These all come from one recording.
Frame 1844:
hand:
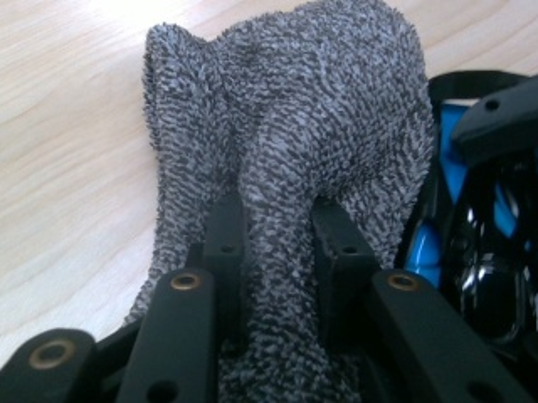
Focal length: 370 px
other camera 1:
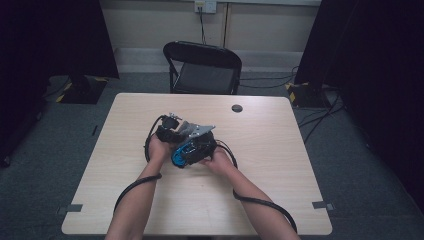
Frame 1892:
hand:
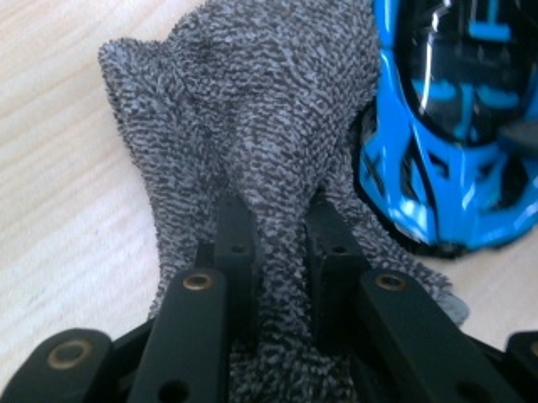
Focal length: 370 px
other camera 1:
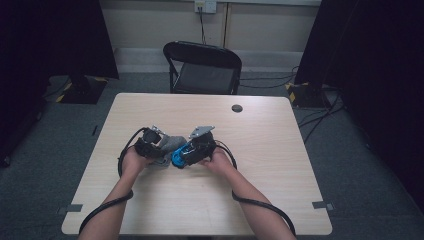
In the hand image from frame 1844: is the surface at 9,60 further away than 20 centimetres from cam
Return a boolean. false
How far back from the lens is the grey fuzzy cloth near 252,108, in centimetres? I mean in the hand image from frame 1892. 8.7 centimetres
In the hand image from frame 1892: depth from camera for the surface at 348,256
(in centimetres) 7.3 centimetres
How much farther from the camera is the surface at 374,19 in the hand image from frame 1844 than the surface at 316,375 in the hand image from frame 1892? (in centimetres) 2.2 centimetres
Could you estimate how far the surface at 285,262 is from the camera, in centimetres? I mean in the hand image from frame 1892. 8.0 centimetres
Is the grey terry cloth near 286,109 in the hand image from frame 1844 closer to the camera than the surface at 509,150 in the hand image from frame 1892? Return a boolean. true
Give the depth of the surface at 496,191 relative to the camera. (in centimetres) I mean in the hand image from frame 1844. 9.2 centimetres
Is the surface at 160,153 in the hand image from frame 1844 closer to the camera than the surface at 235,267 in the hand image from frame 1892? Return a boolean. false
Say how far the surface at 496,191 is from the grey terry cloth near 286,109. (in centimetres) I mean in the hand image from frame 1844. 5.5 centimetres
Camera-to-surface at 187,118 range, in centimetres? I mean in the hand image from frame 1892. 9.5 centimetres
